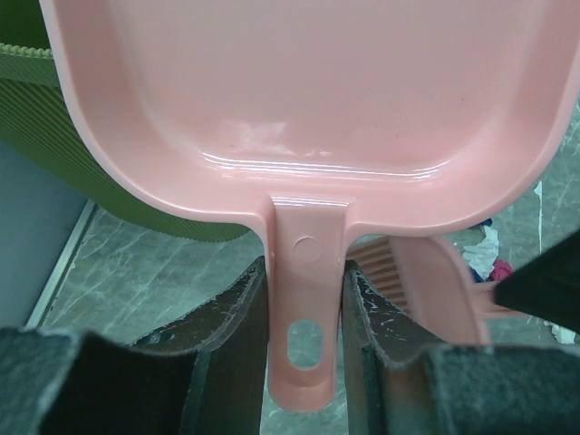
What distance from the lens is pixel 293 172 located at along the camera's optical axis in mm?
137

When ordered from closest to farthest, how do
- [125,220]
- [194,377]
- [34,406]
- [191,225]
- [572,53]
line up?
1. [34,406]
2. [194,377]
3. [572,53]
4. [191,225]
5. [125,220]

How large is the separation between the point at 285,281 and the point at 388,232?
0.127ft

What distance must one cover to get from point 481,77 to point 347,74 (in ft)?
0.135

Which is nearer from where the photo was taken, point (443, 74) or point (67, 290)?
point (443, 74)

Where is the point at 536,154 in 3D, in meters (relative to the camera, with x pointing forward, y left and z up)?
(0.100, -0.067, 0.017)

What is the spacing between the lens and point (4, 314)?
41.6cm

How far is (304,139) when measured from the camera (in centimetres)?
13.4

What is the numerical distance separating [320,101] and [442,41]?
4.1 centimetres

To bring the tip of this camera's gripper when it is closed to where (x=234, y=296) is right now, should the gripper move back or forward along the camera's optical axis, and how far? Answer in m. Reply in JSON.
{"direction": "back", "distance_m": 0.046}

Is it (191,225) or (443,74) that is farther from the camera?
(191,225)

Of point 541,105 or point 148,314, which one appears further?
point 148,314

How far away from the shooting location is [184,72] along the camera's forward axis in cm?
12.9

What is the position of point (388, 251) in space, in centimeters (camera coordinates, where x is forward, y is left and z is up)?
(23.4, -6.0, -2.1)

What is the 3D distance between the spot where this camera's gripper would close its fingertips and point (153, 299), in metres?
0.317

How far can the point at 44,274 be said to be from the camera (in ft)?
1.442

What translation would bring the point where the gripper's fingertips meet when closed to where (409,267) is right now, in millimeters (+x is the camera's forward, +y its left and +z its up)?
(89, -66, -13)

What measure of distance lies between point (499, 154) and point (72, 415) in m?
0.120

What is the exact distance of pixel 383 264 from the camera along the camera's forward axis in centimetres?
23.8

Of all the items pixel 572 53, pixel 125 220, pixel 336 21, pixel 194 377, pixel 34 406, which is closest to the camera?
pixel 34 406

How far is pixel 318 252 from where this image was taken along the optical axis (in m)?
0.127

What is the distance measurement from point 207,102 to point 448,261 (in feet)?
0.565

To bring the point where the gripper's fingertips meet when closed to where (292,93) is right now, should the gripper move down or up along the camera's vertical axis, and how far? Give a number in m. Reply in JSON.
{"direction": "up", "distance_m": 0.059}

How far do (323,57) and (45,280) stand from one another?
17.13 inches

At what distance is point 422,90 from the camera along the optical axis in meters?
0.119

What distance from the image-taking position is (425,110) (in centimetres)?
12.2

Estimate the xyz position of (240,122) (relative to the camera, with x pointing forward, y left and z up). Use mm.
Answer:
(135, 16, 32)
